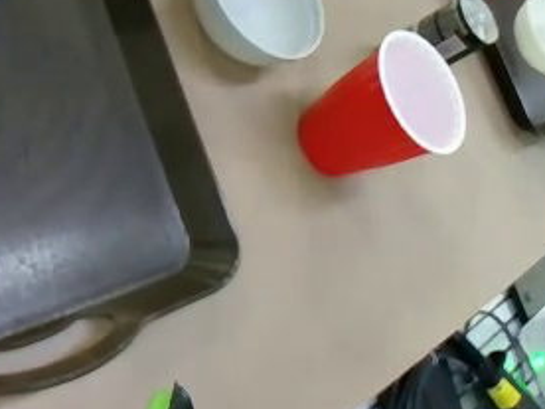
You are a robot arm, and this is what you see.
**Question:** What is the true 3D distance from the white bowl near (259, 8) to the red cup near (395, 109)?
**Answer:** around 14.5 cm

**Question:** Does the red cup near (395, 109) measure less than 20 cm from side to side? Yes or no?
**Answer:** yes

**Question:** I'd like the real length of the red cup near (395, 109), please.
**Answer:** around 12.5 cm

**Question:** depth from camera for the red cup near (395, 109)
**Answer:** around 51.8 cm

